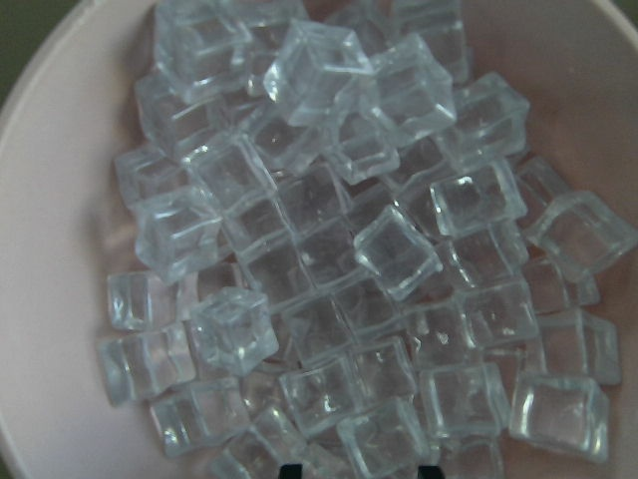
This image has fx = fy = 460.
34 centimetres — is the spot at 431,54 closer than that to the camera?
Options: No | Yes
Yes
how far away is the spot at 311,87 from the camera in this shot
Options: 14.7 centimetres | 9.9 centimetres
14.7 centimetres
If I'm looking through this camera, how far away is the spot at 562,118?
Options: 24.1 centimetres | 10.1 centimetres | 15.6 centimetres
15.6 centimetres
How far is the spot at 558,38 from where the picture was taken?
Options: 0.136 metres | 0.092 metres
0.136 metres
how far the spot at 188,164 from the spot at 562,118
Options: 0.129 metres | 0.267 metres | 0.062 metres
0.129 metres
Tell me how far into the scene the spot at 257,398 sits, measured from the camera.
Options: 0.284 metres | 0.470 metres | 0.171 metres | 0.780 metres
0.171 metres
